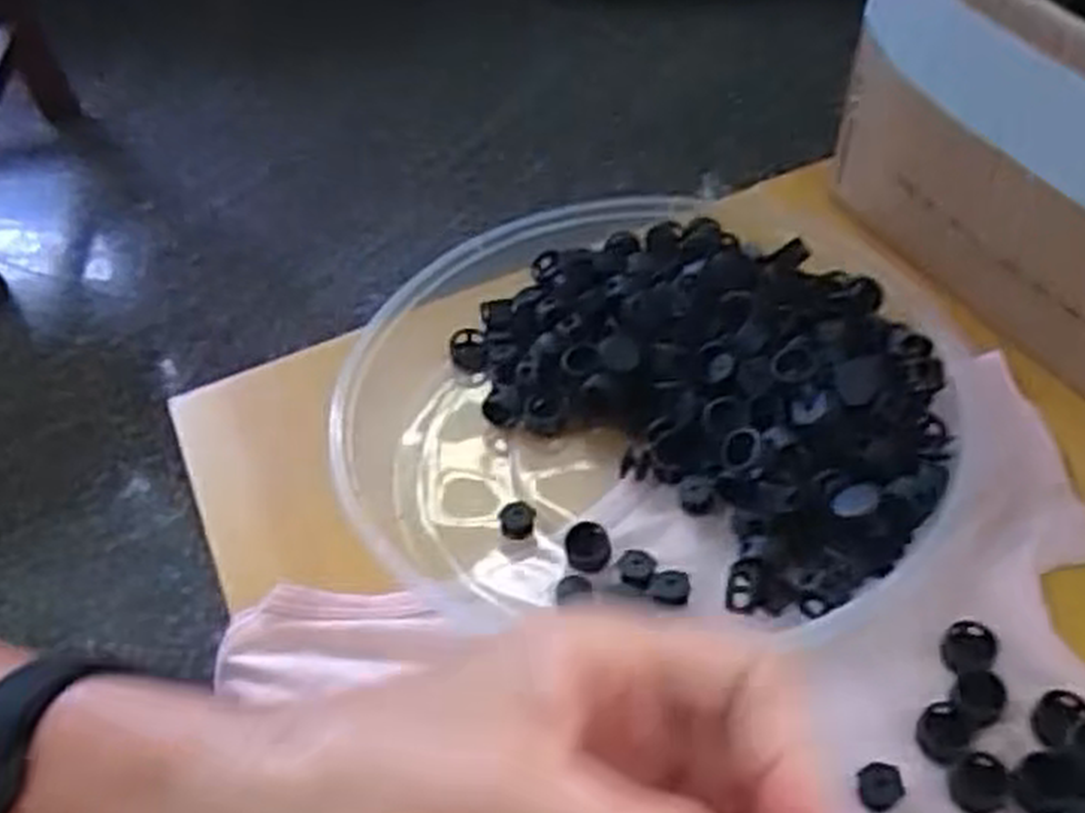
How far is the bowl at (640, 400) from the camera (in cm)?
41.8
